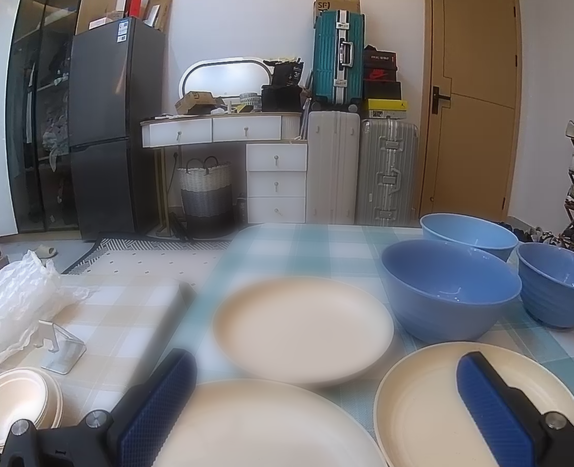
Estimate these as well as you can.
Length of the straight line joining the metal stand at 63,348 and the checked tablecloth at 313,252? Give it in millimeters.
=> 511
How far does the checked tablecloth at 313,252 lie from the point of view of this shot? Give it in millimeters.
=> 605
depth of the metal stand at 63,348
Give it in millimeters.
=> 413
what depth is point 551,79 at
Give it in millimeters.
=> 1721
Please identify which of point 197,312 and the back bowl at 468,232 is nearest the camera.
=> point 197,312
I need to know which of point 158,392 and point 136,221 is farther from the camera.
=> point 136,221
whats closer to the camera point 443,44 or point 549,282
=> point 549,282
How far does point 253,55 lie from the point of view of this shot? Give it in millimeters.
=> 2119
